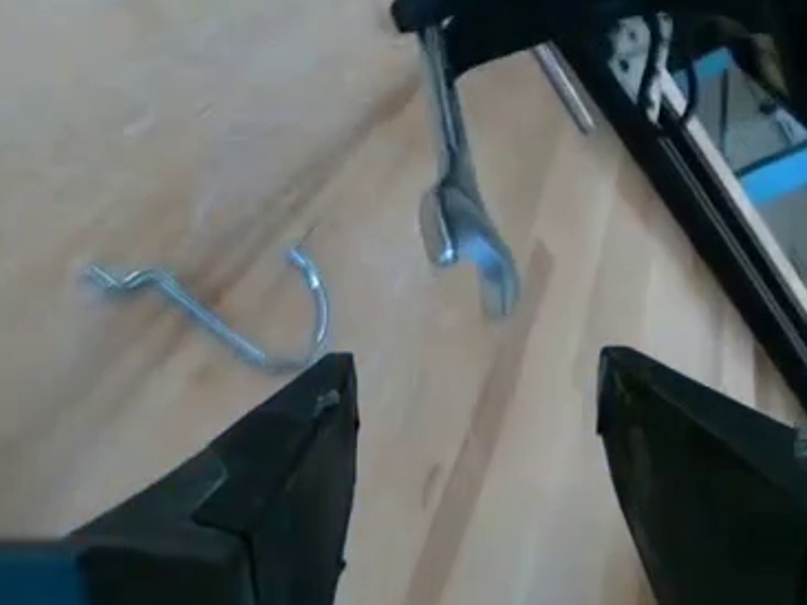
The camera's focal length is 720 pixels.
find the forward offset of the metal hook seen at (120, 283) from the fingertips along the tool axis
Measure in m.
about 0.071m
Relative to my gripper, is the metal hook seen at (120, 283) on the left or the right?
left
